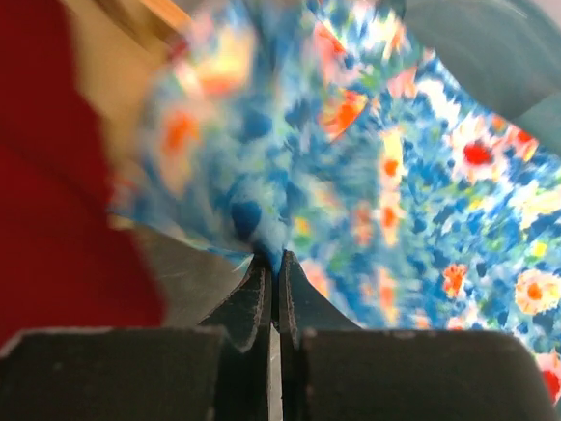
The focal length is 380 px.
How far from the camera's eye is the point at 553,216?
28.0 cm

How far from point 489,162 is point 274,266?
0.234 metres

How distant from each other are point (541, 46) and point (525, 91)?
3.1cm

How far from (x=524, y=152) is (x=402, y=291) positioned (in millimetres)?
141

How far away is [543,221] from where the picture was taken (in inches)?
11.14

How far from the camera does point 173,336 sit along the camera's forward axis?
0.113 feet

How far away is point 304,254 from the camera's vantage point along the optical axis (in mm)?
279

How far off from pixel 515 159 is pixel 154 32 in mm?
300

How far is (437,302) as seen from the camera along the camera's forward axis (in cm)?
28.4

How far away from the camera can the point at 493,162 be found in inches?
11.23

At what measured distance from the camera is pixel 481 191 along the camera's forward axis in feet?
0.933

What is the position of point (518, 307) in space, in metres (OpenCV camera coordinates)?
(0.182, 0.074, 0.285)

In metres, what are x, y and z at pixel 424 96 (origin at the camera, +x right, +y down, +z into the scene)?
(0.113, -0.090, 0.294)

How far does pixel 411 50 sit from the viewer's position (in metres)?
0.279

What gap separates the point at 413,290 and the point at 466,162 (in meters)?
0.107

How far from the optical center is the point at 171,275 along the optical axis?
11.96 inches

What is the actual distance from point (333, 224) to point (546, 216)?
0.161 m

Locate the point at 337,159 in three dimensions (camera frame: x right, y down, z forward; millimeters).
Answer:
(43, -39, 287)
